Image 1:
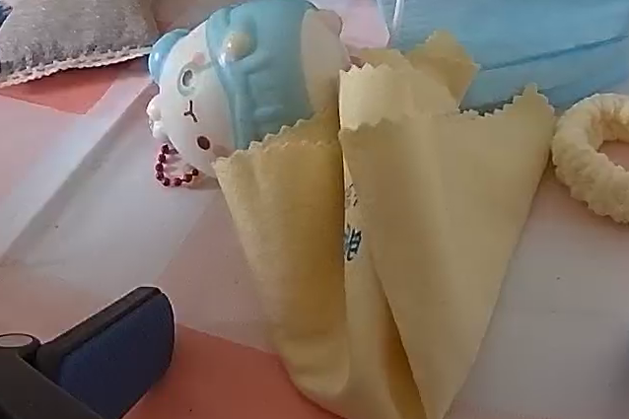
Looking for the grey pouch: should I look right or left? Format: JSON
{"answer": "left"}

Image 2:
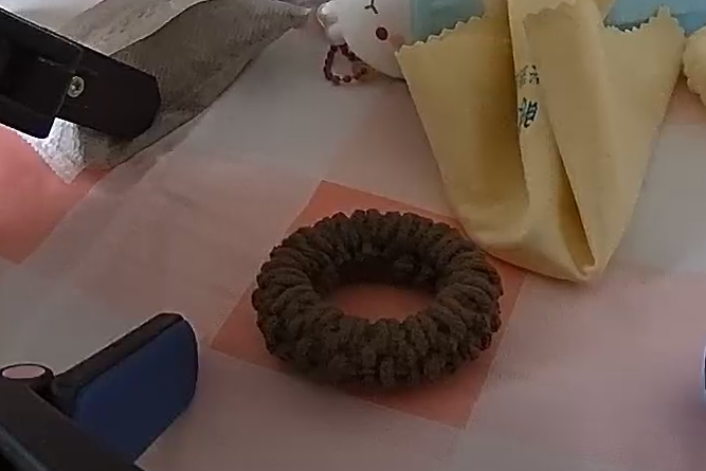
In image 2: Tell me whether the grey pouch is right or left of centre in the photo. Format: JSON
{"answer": "left"}

